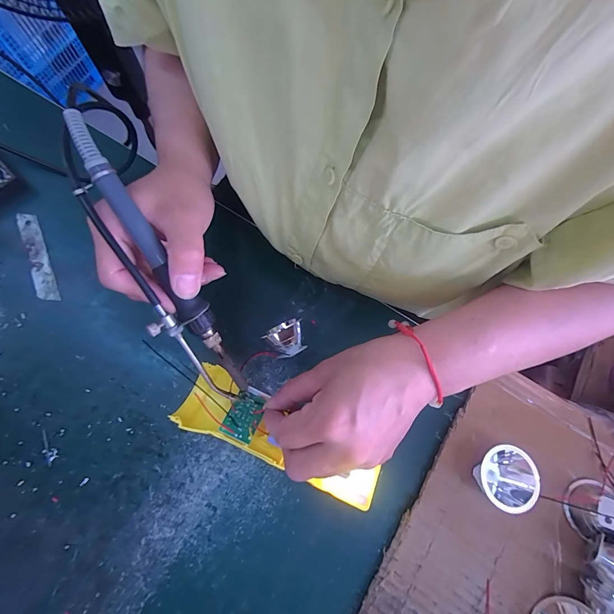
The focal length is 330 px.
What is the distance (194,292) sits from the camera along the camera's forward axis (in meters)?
0.214

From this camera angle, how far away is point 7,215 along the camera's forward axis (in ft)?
1.040

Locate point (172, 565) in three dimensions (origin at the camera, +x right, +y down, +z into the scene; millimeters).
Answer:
(-99, 190, 243)

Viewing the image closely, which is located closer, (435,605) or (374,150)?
(374,150)

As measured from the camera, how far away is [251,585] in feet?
0.792

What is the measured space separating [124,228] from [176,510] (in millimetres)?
211

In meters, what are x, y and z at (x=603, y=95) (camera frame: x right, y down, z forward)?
(0.118, -0.084, 0.132)

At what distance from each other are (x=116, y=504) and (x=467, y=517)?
0.270 m

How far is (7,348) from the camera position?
0.285 meters

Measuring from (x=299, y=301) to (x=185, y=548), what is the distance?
0.699ft

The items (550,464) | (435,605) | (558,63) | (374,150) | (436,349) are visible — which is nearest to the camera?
(558,63)

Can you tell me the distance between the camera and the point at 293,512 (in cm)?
25.7

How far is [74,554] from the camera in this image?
243 millimetres

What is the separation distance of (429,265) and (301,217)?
9.6 cm

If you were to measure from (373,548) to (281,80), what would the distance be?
324 mm

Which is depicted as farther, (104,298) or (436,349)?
(104,298)

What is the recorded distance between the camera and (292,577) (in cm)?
24.5

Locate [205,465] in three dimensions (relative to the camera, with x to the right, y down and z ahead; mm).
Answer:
(-81, 127, 265)

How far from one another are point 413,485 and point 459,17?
0.959ft

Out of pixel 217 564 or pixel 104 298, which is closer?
pixel 217 564

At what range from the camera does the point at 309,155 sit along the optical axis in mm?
207

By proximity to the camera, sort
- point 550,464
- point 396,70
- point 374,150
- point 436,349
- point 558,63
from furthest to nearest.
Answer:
point 550,464 > point 436,349 > point 374,150 > point 396,70 > point 558,63

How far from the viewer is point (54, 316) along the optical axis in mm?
294
